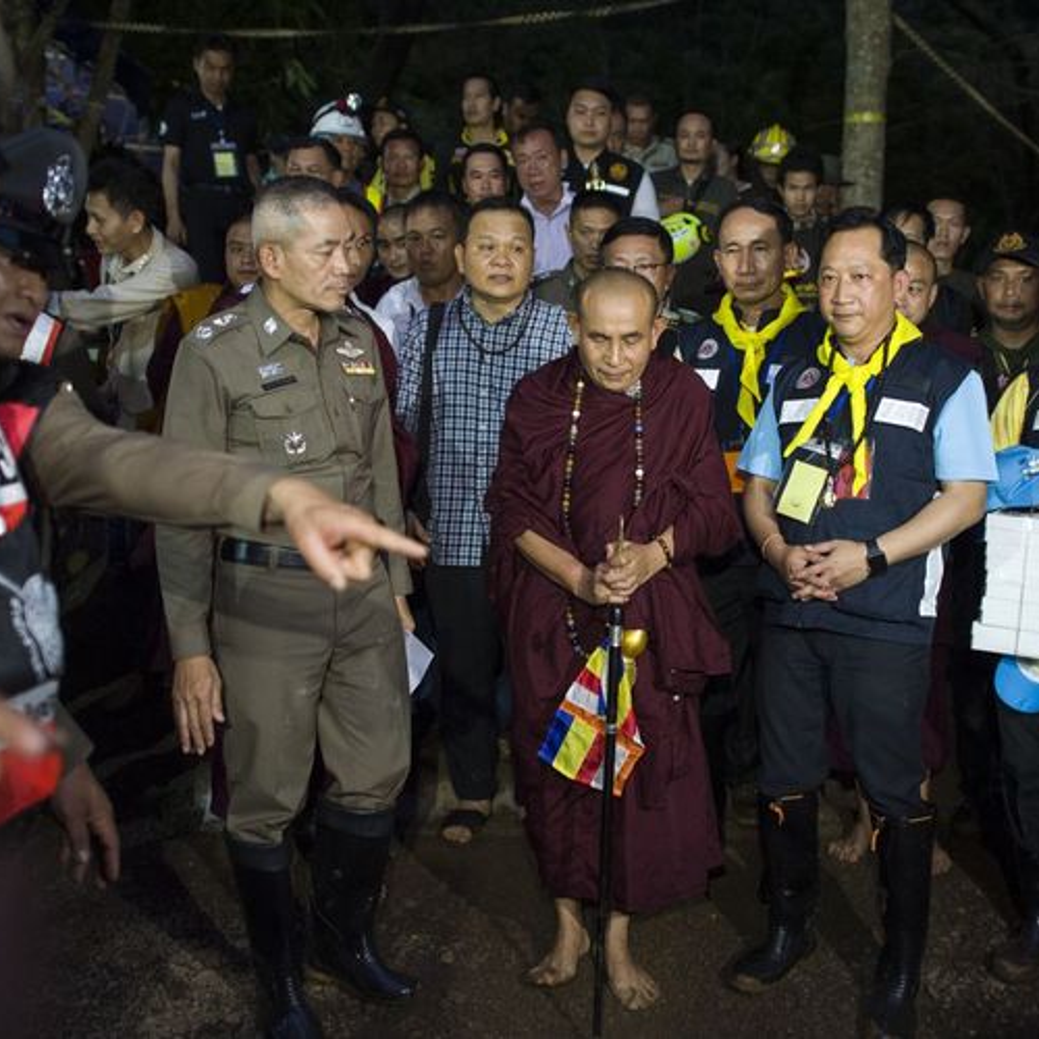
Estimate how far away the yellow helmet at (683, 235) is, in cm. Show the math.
Edge pixels: (676, 212), (691, 259)
True size: about 25.2 cm
Apparent size = sqrt((691 - 676)^2 + (259 - 212)^2) = 49 px
Focal length: about 1250 px
Distance from the camera = focal length * true size / apparent size = 1250 * 25.2 / 49 = 642.9 cm
